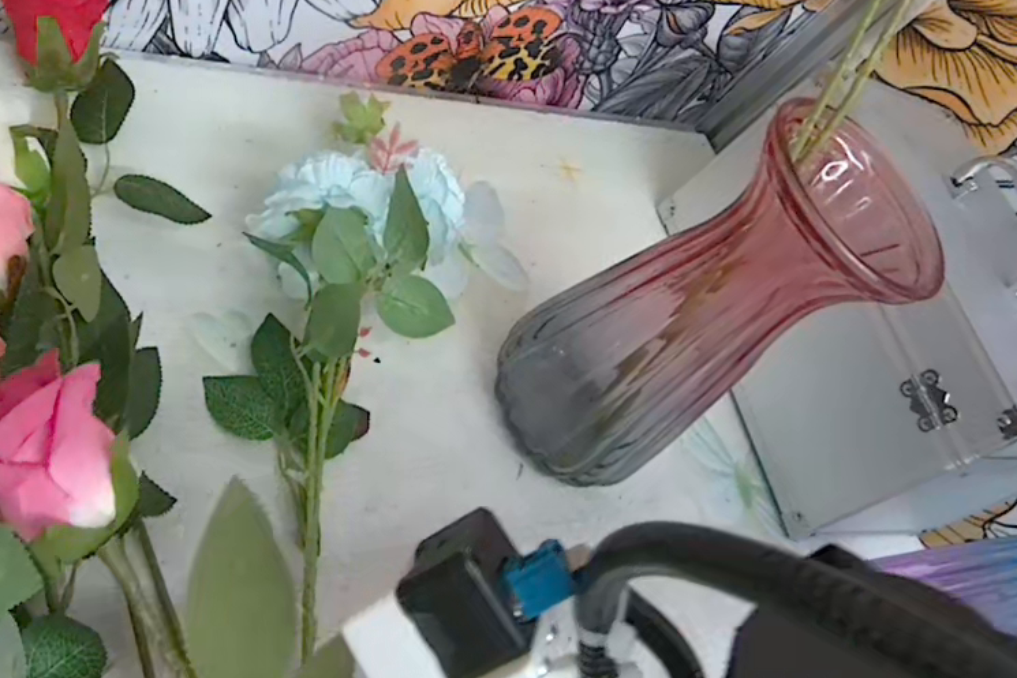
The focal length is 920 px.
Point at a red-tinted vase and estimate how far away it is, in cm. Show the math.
Position in the image: (617, 363)
Edges: (503, 411), (898, 176)
Size in pixels = sqrt((898 - 503)**2 + (411 - 176)**2) = 460 px
True size ~ 22.6 cm
Depth = focal length * true size / size in pixels = 920 * 22.6 / 460 = 45.2 cm
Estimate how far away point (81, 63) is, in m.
0.474
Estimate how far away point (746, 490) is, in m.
0.611
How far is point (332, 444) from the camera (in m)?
0.459
